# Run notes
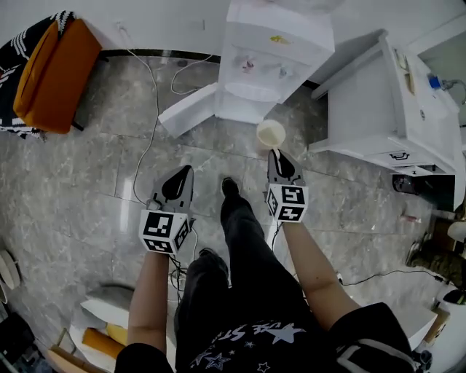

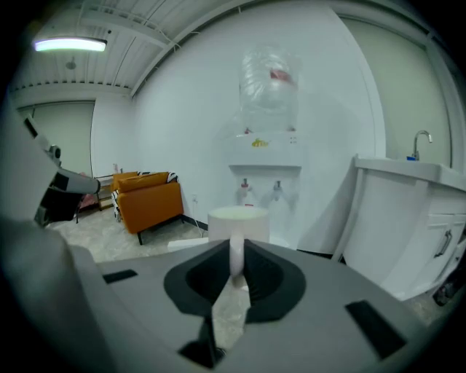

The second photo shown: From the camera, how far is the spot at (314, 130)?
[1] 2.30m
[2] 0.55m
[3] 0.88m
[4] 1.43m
[2]
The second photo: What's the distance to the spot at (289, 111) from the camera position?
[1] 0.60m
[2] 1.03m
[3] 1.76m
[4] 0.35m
[4]
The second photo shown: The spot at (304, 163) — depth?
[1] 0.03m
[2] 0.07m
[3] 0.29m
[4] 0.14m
[3]
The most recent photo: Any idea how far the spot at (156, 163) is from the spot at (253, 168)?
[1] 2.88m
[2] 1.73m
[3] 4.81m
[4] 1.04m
[2]
